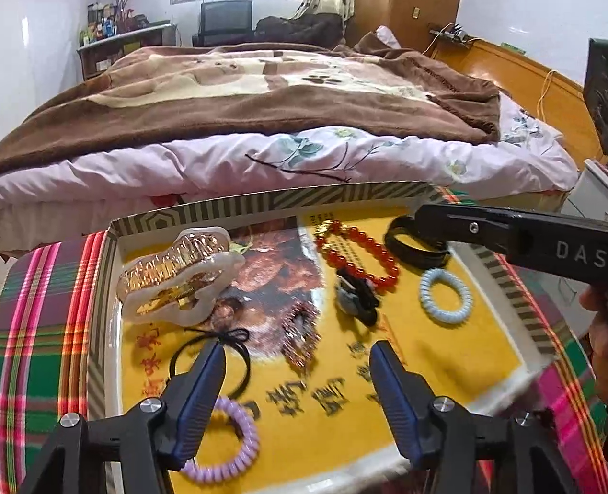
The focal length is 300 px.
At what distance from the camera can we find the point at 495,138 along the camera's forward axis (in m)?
0.729

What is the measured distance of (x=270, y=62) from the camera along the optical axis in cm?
107.4

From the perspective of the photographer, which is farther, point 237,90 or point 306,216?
point 237,90

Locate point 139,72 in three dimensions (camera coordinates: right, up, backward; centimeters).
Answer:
(-54.3, 59.9, -74.7)

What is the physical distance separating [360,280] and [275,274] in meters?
0.066

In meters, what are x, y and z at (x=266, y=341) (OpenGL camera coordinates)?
(-0.025, -0.064, -0.190)

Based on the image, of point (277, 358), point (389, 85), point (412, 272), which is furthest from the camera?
point (389, 85)

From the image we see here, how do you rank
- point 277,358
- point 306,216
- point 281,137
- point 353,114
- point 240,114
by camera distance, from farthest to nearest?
1. point 353,114
2. point 240,114
3. point 281,137
4. point 306,216
5. point 277,358

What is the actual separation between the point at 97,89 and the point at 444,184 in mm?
1000

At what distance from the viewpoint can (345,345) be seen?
0.635 feet

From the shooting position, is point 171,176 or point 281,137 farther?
point 281,137

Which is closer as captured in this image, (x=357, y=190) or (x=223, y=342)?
(x=223, y=342)

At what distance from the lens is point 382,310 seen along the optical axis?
217mm

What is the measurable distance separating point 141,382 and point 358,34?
102.24 inches

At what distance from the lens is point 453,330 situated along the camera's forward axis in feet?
0.687

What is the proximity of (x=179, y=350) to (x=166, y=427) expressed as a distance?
0.126 m

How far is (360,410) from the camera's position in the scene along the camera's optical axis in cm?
16.2

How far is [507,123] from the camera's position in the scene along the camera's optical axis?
88.7 centimetres

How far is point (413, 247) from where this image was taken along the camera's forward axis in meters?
0.252

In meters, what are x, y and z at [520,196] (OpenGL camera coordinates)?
(0.648, 0.164, -0.701)

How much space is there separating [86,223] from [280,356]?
51.6 cm

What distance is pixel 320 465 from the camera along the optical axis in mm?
136

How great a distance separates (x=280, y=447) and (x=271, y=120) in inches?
22.97
